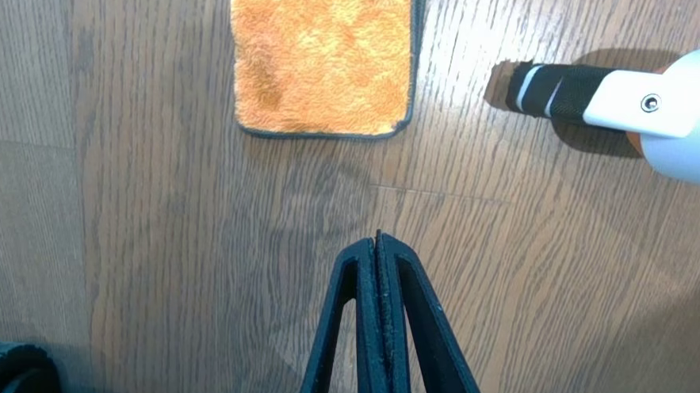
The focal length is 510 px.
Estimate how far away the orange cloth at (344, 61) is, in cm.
39.1
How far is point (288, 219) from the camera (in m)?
0.45
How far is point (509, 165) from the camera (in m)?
0.42
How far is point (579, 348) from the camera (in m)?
0.48
